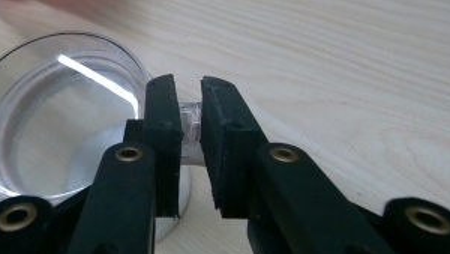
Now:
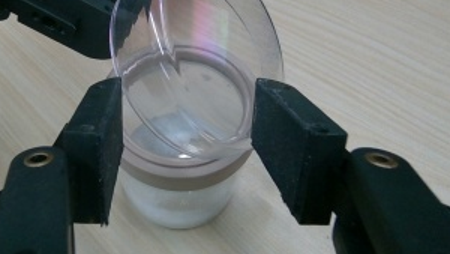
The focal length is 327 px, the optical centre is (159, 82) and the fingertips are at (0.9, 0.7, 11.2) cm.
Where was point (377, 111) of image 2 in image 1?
[342, 67]
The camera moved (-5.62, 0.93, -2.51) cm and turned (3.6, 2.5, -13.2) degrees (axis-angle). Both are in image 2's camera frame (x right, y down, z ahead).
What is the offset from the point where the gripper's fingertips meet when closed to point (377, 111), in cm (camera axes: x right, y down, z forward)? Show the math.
In image 1: (342, 67)
Lens distortion: small
With the camera's turn undone = (342, 67) rotated by (-3.6, -2.5, 13.2) degrees = (321, 127)
Shift in x = 321 − 377 = -56 px
Pixels from centre = 321 − 159 = 162 px
Depth = (focal length × move right − pixels from centre × move ahead) / shift = (327 × (-5.62) − 162 × (-2.51)) / (-56) = (-1837.74 − (-406.62)) / (-56) = -1431.12 / (-56) = 25.6 cm
Right of the camera = (x − centre x) × depth / focal length = (377 − 159) × 25.6 / 327 = 17.1 cm
Down from the camera = (y − centre y) × depth / focal length = (111 − 82) × 25.6 / 327 = 2.3 cm
Offset = (right, down, depth) − fingertips = (17.1, 2.3, 25.6) − (0.9, 0.7, 11.2) = (16.2, 1.6, 14.4) cm
Between the fingers? no
